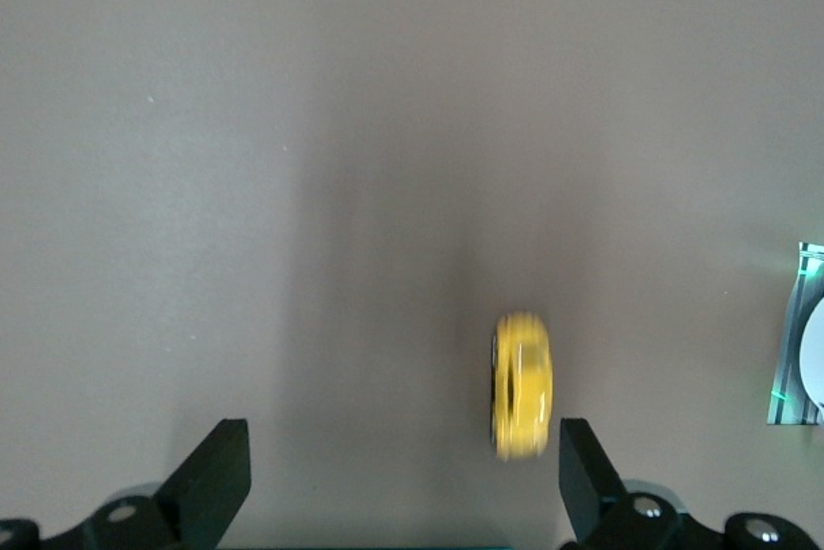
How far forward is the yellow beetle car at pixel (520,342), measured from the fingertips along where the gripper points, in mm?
265
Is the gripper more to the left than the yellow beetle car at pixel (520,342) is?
yes
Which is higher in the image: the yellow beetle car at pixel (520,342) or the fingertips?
the yellow beetle car at pixel (520,342)
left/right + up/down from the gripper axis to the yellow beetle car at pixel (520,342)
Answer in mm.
right by 77, then down by 54
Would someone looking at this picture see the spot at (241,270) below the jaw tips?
no
